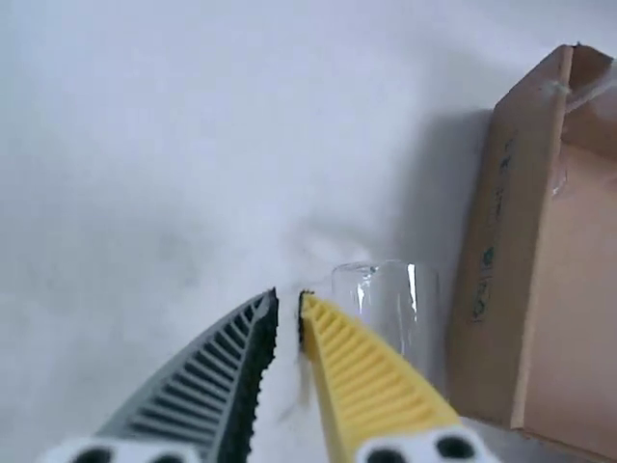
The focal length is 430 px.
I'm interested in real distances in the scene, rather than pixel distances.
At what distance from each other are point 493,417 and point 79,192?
0.178 metres

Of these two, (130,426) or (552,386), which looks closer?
(130,426)

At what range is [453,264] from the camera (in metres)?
0.200

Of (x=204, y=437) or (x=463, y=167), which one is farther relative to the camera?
(x=463, y=167)

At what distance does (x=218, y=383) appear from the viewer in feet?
0.306

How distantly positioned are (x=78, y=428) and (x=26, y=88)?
0.142 meters

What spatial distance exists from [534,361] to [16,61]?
0.262 metres

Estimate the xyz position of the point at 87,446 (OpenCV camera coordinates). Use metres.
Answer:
(-0.038, 0.036, 0.074)

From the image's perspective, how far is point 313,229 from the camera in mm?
193

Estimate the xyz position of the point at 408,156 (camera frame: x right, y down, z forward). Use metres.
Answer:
(0.047, -0.037, 0.210)

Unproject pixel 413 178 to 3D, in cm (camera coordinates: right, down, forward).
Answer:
(4.9, -2.6, 20.7)

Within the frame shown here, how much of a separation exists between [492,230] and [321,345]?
108mm

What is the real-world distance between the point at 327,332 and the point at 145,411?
0.161 feet

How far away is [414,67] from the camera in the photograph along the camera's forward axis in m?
0.222

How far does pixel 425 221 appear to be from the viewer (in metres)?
0.203

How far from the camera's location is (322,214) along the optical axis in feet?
0.642

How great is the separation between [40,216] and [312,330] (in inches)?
5.02

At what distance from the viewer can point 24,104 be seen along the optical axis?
0.185 meters

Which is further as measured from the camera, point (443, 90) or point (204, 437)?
point (443, 90)

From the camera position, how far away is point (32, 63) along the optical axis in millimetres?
190

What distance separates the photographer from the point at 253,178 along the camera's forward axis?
0.637 feet
